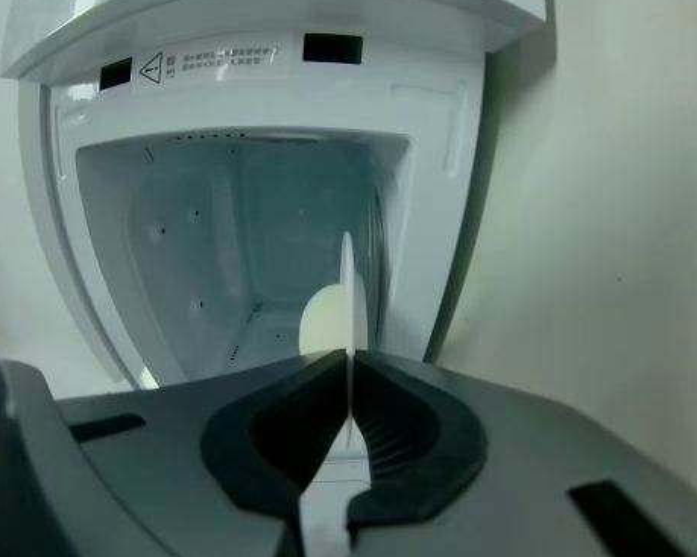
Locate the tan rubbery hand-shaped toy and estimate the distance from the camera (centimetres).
Not visible.
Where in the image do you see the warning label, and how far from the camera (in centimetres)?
(216,61), 5.8 cm
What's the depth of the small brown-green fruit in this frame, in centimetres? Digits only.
No small brown-green fruit in this image.
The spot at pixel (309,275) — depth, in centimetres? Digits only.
41.4
